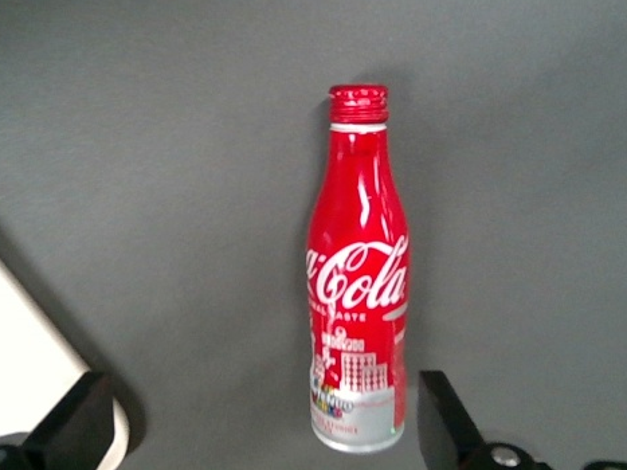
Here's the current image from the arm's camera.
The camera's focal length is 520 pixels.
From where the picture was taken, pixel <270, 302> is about 30 cm away.
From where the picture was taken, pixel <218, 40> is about 25 cm away.
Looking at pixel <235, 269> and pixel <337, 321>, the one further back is pixel <235, 269>.
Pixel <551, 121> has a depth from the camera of 27 cm.
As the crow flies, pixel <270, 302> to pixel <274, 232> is 4 cm.
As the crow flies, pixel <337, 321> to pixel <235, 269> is 7 cm.
